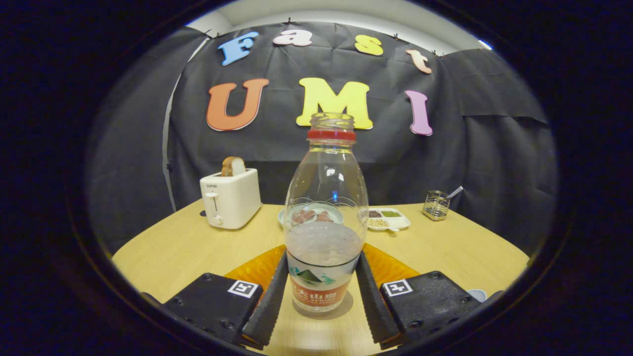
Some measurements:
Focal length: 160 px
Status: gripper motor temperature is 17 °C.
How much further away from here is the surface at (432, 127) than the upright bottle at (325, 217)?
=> About 23.6 inches
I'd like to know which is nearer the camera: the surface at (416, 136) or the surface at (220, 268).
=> The surface at (220, 268)
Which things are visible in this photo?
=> The photo shows a clear plastic bottle, a white toaster with bread, a plate of food, a white divided dish, a small glass jar with a utensil, colorful letters, a dark backdrop, a wooden table and the jaws of a gripper.
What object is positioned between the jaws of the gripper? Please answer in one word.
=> Bottle
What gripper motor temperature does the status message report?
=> 17 °C
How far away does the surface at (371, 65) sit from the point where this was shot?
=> About 24.3 inches
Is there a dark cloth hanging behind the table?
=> Yes, a dark cloth hangs behind the table.
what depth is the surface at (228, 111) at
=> About 24.1 inches
